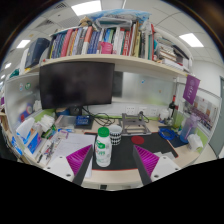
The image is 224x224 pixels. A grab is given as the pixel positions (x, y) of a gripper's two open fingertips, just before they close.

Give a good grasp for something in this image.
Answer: [[94, 138], [112, 138]]

